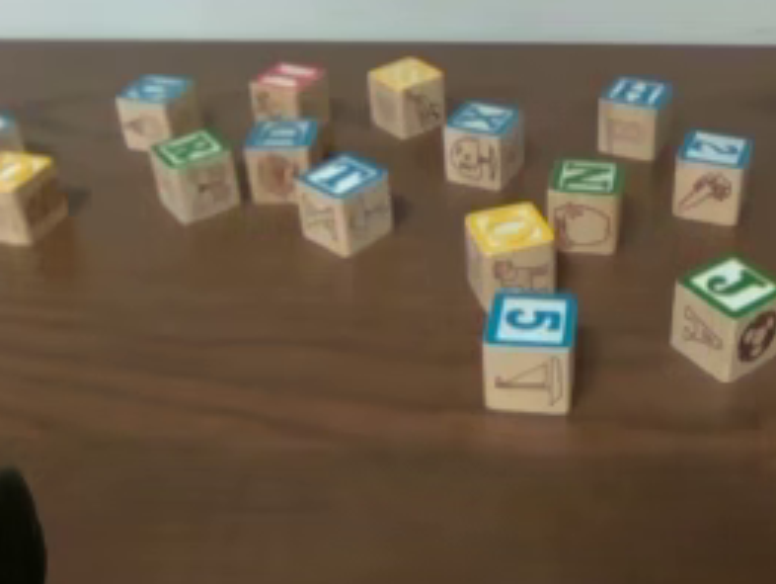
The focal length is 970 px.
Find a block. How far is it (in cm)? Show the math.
Pixel: (733, 297)
Opposite edges: (683, 282), (775, 351)
Span in the image = sqrt((775 - 683)^2 + (351 - 282)^2) = 115 px
Physical span: about 4.4 cm
Depth = focal length * physical span / span in the image = 970 * 4.4 / 115 = 37.1 cm
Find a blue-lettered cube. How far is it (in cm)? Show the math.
Pixel: (345, 191)
Opposite edges: (337, 158), (353, 252)
Span in the image = sqrt((353 - 337)^2 + (252 - 158)^2) = 95 px
Physical span: about 4.2 cm
Depth = focal length * physical span / span in the image = 970 * 4.2 / 95 = 42.9 cm
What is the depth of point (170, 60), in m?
0.609
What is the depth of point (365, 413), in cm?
34.0
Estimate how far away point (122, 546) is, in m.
0.294
